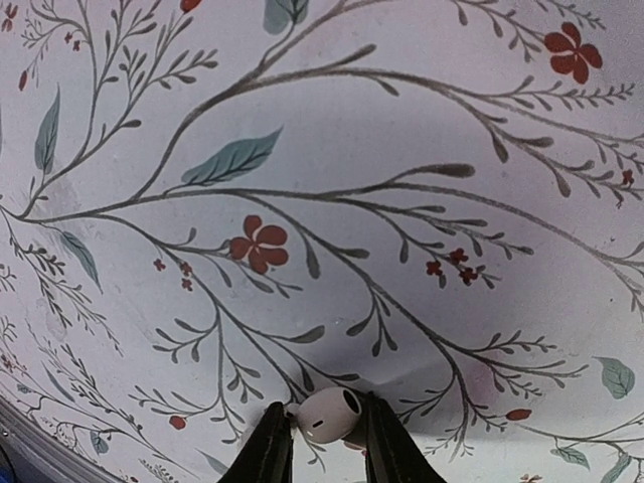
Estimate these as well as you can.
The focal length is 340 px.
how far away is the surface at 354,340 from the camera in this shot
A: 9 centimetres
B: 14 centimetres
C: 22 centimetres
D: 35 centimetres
A
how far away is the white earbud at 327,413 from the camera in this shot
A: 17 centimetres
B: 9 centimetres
B
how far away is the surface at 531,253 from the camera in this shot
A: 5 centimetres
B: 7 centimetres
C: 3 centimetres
B
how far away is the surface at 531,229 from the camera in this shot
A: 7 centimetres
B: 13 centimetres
A
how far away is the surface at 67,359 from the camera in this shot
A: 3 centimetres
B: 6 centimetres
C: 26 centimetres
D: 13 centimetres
D
